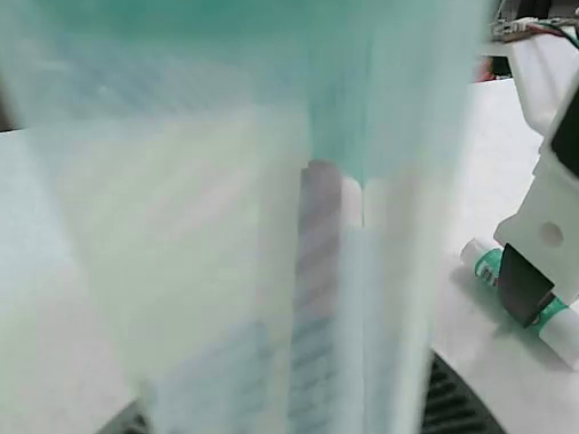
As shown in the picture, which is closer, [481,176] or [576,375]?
[576,375]

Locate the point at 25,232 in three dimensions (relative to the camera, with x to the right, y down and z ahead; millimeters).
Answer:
(-142, 8, 278)

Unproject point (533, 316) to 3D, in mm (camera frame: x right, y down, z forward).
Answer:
(102, 42, 219)

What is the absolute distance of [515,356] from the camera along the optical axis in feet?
0.74

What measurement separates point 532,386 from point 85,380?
0.19 meters

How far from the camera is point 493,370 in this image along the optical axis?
22.0cm

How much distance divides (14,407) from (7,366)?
2.1 cm

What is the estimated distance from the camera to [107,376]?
21.9cm

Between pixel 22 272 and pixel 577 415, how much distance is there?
0.849 ft

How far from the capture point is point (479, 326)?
9.30 inches

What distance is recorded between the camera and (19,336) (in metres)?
0.23

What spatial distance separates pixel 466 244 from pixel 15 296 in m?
0.22

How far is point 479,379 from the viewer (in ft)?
0.71

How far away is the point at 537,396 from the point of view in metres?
0.21

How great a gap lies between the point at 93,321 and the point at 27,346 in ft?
0.09

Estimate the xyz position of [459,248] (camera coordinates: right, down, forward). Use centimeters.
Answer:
(8.9, 1.6, 27.3)

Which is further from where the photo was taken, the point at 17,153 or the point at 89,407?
the point at 17,153

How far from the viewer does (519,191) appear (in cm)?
30.7

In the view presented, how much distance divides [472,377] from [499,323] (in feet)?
0.11

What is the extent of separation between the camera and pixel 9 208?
0.955 ft
